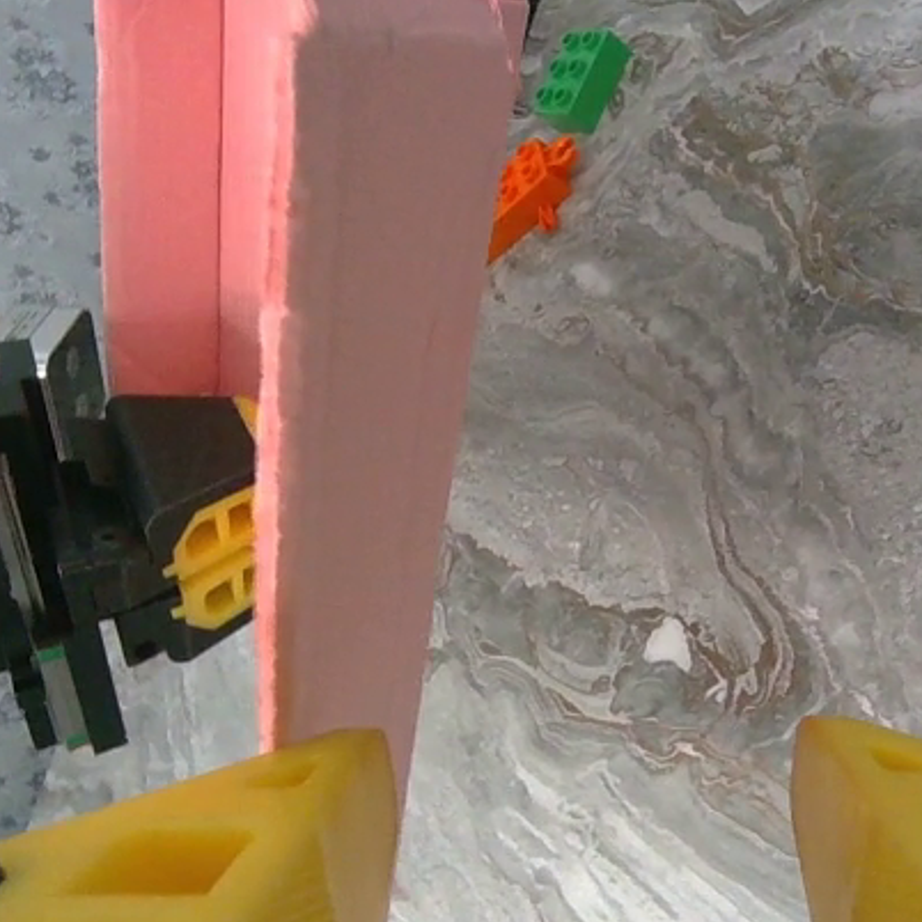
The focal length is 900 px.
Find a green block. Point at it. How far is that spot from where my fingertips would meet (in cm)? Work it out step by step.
Where the fingertips would meet: pixel (593, 766), depth ≈ 9.3 cm
Green block: pixel (588, 69), depth ≈ 44.8 cm
Forward = object depth − fingertip depth = 44.8 − 9.3 = 35.5 cm
Right of the fingertips ≈ 0.1 cm
Down from the fingertips ≈ -21.5 cm
Straight-line distance = √(forward² + right² + down²) = √(35.5² + 0.1² + (-21.5)²) = 41.5 cm
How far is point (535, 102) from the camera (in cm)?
46.9
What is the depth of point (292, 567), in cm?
9.0
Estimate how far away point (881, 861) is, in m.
0.068
